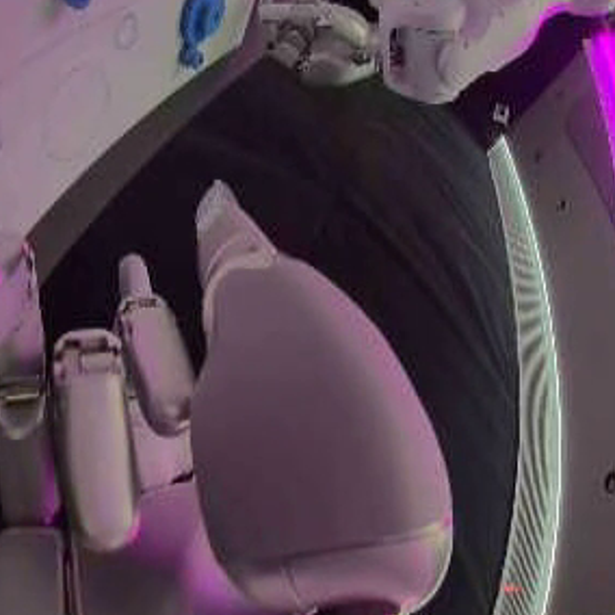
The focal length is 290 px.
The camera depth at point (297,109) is 1.180 m.
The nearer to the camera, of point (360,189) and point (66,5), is point (66,5).
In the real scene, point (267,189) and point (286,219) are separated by 0.110 m, point to point.
